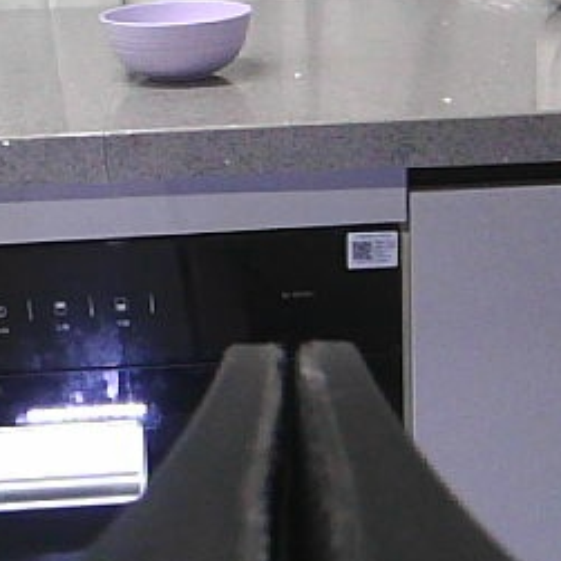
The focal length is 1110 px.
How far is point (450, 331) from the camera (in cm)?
87.9
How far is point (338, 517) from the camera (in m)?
0.084
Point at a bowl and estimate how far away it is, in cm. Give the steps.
Location: (164, 39)
Edge pixels: (110, 40), (242, 40)
Apparent span = 242 - 110 = 132 px
Physical span: about 11.1 cm
Depth = focal length * physical span / apparent span = 1110 * 11.1 / 132 = 93.3 cm
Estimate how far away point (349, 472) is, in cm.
8.9
